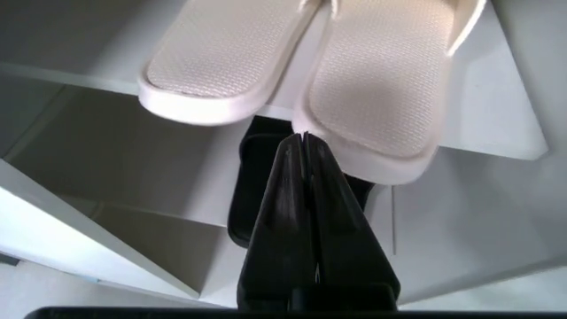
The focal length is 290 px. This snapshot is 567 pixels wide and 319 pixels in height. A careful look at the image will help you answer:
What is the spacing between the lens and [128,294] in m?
0.629

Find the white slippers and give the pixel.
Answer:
[390,71]

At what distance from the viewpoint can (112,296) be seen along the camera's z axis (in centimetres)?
63.1

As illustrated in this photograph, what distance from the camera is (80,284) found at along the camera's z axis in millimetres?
643

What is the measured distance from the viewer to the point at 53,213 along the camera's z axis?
274 millimetres

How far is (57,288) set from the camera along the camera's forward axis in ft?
2.111
